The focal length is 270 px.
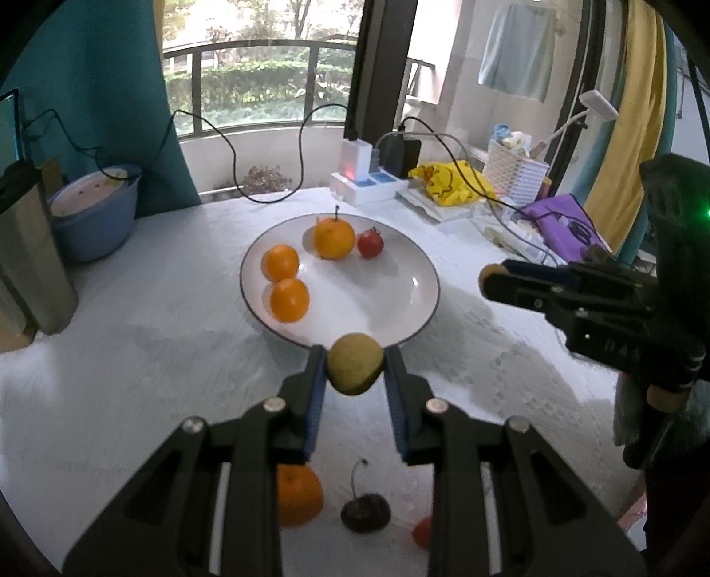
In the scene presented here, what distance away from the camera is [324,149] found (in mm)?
1728

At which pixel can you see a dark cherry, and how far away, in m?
(366,513), 0.110 m

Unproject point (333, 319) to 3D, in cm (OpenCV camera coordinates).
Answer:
(-1.6, 2.8, 22.5)

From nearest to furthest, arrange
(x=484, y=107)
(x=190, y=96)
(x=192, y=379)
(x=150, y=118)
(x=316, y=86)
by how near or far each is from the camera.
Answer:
(x=192, y=379) < (x=150, y=118) < (x=190, y=96) < (x=316, y=86) < (x=484, y=107)

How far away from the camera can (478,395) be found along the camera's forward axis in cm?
19.2

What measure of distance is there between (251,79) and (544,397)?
197.4 centimetres

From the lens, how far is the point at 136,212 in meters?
0.28

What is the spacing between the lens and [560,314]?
0.10 m

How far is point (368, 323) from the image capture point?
22.7 cm

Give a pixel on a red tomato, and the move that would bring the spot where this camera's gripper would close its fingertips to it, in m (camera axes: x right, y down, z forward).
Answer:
[369, 243], offset (0.018, -0.078, 0.143)

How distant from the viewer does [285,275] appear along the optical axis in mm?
233

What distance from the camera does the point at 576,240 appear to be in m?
0.35

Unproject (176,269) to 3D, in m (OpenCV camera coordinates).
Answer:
(-0.184, -0.017, 0.241)

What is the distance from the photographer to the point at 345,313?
0.23 m

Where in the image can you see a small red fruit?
[422,533]

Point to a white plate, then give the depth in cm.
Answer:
(377, 298), 24.9 cm

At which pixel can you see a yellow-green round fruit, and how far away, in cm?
(355, 373), 10.5 cm

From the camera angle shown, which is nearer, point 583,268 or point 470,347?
point 583,268

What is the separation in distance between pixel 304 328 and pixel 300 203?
8.55 inches

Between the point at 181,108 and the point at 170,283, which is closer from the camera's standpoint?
the point at 170,283

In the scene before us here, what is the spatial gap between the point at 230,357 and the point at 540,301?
211mm

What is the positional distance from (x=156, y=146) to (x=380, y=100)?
356 millimetres
